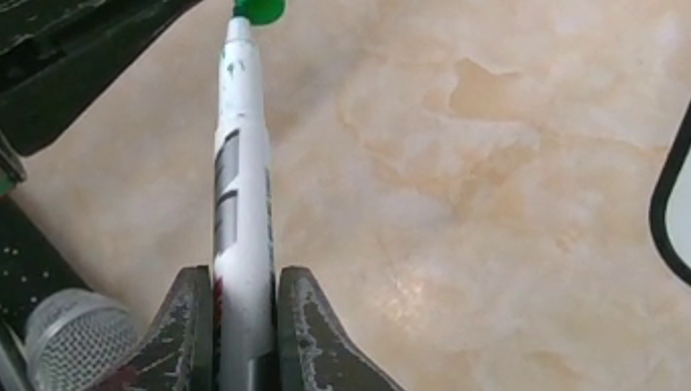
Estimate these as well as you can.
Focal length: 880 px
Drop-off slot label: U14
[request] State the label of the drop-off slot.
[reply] Slot U14
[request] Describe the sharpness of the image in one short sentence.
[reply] The image is somewhat soft and low in resolution.
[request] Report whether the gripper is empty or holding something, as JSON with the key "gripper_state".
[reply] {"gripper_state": "holding something"}
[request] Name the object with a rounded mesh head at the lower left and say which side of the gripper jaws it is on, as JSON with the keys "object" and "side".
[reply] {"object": "microphone", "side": "left"}
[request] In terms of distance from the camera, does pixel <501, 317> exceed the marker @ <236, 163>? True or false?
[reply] true
